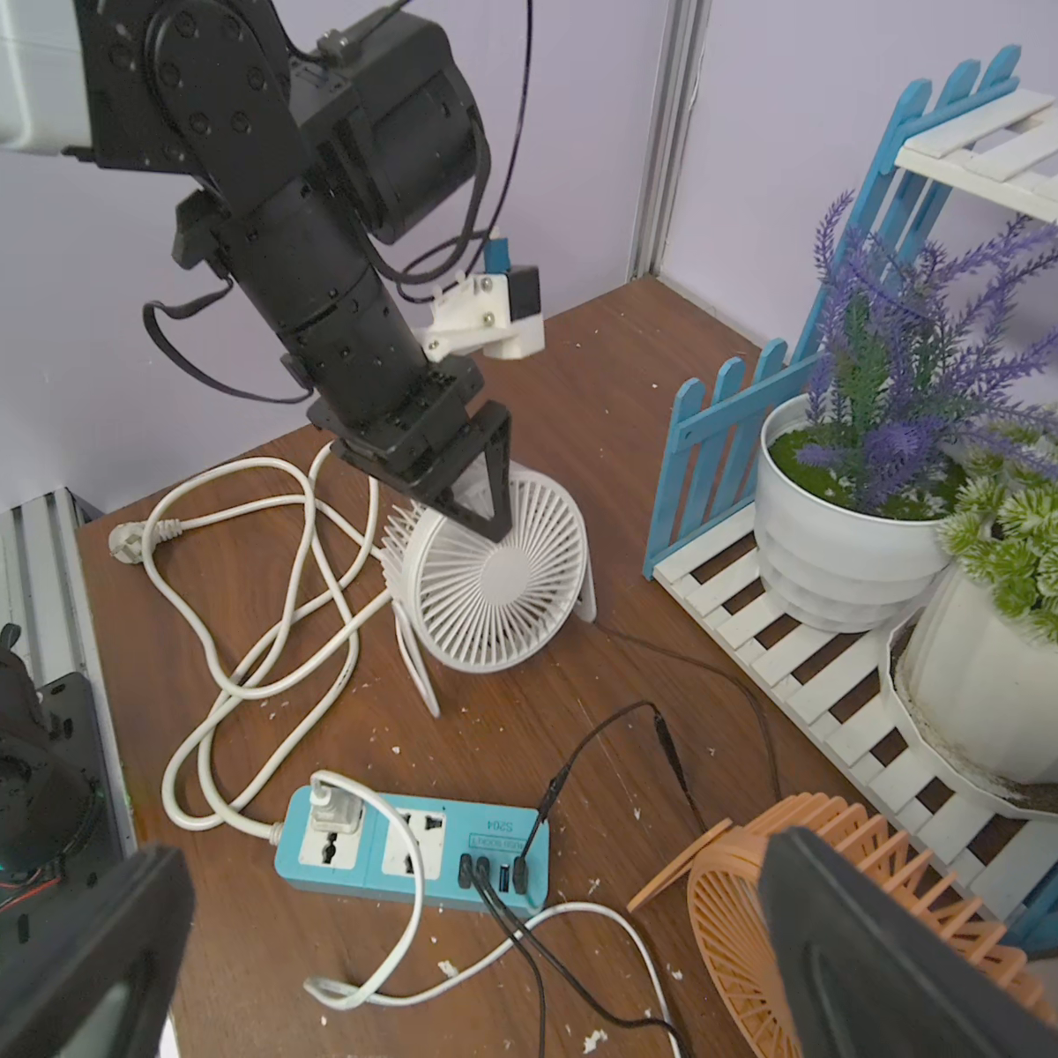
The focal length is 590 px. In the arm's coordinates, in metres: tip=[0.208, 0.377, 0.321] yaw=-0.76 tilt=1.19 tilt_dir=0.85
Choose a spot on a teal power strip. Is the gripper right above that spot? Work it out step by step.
Teal power strip: pixel (406, 852)
Where the gripper would land: (502, 1026)
Gap right in the image ~ -0.050 m
Gap up in the image ~ 0.073 m
Image right, in the arm's axes = (cos(yaw), sin(yaw)) = (cos(-0.76), sin(-0.76)) = (0.725, -0.689)
Image up, in the arm's axes = (-sin(yaw), cos(yaw)) = (0.689, 0.725)
Move = gap right * image right + gap up * image up = -0.050 * (0.725, -0.689) + 0.073 * (0.689, 0.725) = (0.014, 0.087) m
Target = tip + move = (0.208, 0.377) + (0.014, 0.087) = (0.222, 0.464) m
Distance to move = sqrt(0.014**2 + 0.087**2) = 0.088 m
Lined up (within 0.02 m)? 0.088 >= 0.02, so no
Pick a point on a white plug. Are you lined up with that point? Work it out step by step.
White plug: pixel (328, 806)
Where the gripper would land: (502, 1026)
Gap right in the image ~ -0.095 m
Gap up in the image ~ 0.092 m
Image right, in the arm's axes = (cos(yaw), sin(yaw)) = (cos(-0.76), sin(-0.76)) = (0.725, -0.689)
Image up, in the arm's axes = (-sin(yaw), cos(yaw)) = (0.689, 0.725)
Move = gap right * image right + gap up * image up = -0.095 * (0.725, -0.689) + 0.092 * (0.689, 0.725) = (-0.005, 0.132) m
Target = tip + move = (0.208, 0.377) + (-0.005, 0.132) = (0.203, 0.509) m
Distance to move = sqrt((-0.005)**2 + 0.132**2) = 0.132 m
Lined up (within 0.02 m)? 0.132 >= 0.02, so no
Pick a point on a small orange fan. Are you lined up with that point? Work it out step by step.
Small orange fan: pixel (727, 921)
Where the gripper would land: (502, 1026)
Gap right in the image ~ 0.108 m
Gap up in the image ~ 0.033 m
Image right, in the arm's axes = (cos(yaw), sin(yaw)) = (cos(-0.76), sin(-0.76)) = (0.725, -0.689)
Image up, in the arm's axes = (-sin(yaw), cos(yaw)) = (0.689, 0.725)
Move = gap right * image right + gap up * image up = 0.108 * (0.725, -0.689) + 0.033 * (0.689, 0.725) = (0.101, -0.050) m
Target = tip + move = (0.208, 0.377) + (0.101, -0.050) = (0.309, 0.327) m
Distance to move = sqrt(0.101**2 + (-0.050)**2) = 0.113 m
Lined up (within 0.02 m)? 0.113 >= 0.02, so no
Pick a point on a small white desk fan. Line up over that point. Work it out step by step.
Small white desk fan: pixel (489, 584)
Where the gripper would land: (502, 1026)
Gap right in the image ~ 0.007 m (measured in the arm's xy plane; from this camera angle, the point appears left of the landing spot)
Gap up in the image ~ 0.200 m
Image right, in the arm's axes = (cos(yaw), sin(yaw)) = (cos(-0.76), sin(-0.76)) = (0.725, -0.689)
Image up, in the arm's axes = (-sin(yaw), cos(yaw)) = (0.689, 0.725)
Move = gap right * image right + gap up * image up = 0.007 * (0.725, -0.689) + 0.200 * (0.689, 0.725) = (0.143, 0.140) m
Target = tip + move = (0.208, 0.377) + (0.143, 0.140) = (0.351, 0.517) m
Distance to move = sqrt(0.143**2 + 0.140**2) = 0.200 m
Lined up already (within 0.02 m)? 0.200 >= 0.02, so no
